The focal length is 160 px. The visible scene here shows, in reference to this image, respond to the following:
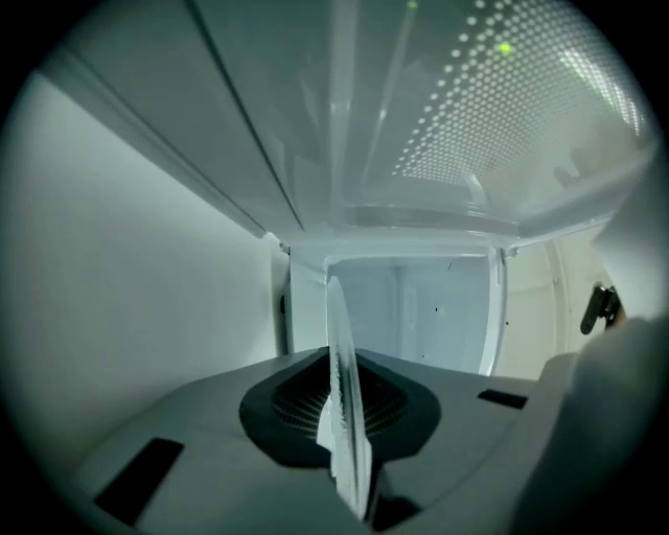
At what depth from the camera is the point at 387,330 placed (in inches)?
13.91

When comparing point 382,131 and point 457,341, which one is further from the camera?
point 457,341

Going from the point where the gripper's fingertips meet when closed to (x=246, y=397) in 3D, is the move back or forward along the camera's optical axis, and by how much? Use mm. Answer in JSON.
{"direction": "back", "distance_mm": 62}

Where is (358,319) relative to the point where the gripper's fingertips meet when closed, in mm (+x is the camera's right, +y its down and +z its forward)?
(42, 64, 249)

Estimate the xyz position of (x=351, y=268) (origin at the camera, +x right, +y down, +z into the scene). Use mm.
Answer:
(35, -3, 364)

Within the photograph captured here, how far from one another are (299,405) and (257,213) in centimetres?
10.1

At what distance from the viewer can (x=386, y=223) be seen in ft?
0.271

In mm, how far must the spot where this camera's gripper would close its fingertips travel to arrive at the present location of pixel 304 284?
54

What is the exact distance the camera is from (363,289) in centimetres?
36.1

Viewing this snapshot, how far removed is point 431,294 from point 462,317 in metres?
0.085

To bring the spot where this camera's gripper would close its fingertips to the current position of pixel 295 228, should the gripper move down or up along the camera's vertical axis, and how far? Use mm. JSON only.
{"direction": "up", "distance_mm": 76}

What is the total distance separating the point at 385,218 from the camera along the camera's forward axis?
0.079 m

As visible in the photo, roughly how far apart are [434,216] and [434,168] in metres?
0.037

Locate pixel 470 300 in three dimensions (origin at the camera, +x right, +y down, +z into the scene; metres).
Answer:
(0.160, 0.037, 0.152)

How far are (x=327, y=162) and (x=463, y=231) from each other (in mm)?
101

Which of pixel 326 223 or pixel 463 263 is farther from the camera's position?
pixel 463 263

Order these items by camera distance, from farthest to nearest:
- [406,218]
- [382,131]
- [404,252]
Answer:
[404,252] → [406,218] → [382,131]

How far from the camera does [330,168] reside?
1.79 inches

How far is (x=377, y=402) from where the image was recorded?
69 millimetres

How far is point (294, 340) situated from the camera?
119 millimetres

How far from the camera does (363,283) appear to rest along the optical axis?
14.25 inches

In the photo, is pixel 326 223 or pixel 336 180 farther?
pixel 326 223

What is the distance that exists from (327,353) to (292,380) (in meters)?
0.035

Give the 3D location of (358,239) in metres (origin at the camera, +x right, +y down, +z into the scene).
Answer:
(0.014, -0.020, 0.103)

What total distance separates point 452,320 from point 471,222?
173 millimetres

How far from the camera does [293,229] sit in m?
0.085

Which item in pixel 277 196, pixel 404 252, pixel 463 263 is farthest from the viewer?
pixel 463 263
